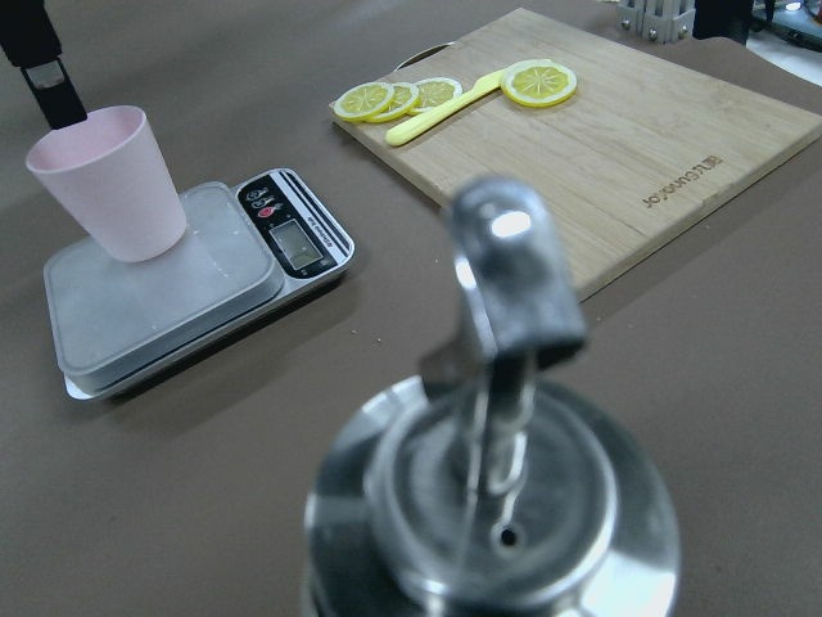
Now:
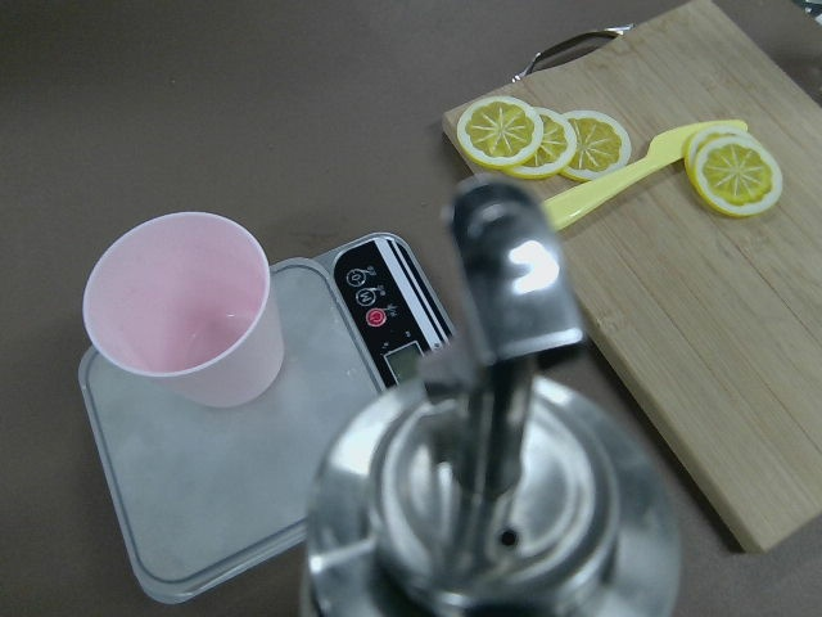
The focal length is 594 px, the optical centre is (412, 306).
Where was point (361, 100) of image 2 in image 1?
[275, 119]
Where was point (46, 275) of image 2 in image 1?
[42, 252]
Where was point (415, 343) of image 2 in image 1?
[293, 221]
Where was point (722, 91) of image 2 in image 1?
[533, 49]
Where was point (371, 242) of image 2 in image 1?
[267, 175]
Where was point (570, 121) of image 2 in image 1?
[417, 85]
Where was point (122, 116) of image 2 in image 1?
hidden
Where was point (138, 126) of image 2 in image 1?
hidden
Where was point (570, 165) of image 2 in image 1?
[415, 106]
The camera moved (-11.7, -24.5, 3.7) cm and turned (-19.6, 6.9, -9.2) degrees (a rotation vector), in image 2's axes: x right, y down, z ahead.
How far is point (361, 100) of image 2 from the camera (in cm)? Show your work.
Same point in image 1: (275, 119)
Lens distortion: small
With the camera's turn undone = (275, 119) rotated by (19.6, -6.9, 9.2) degrees = (218, -189)
Shift in y = -189 - 100 = -289 px
Pixels from centre = -189 - 306 = -495 px
Depth = (focal length * move down - pixels from centre * move ahead) / shift = (594 * (-24.5) - (-495) * 3.7) / (-289) = (-14553 - (-1831.5)) / (-289) = -12721.5 / (-289) = 44.0 cm
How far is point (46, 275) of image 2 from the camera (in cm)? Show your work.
Same point in image 1: (42, 252)
Lens distortion: small
With the camera's turn undone = (42, 252) rotated by (19.6, -6.9, 9.2) degrees = (-87, -67)
Shift in y = -67 - 275 = -342 px
Pixels from centre = -67 - 306 = -373 px
Depth = (focal length * move down - pixels from centre * move ahead) / shift = (594 * (-24.5) - (-373) * 3.7) / (-342) = (-14553 - (-1380.1)) / (-342) = -13172.9 / (-342) = 38.5 cm
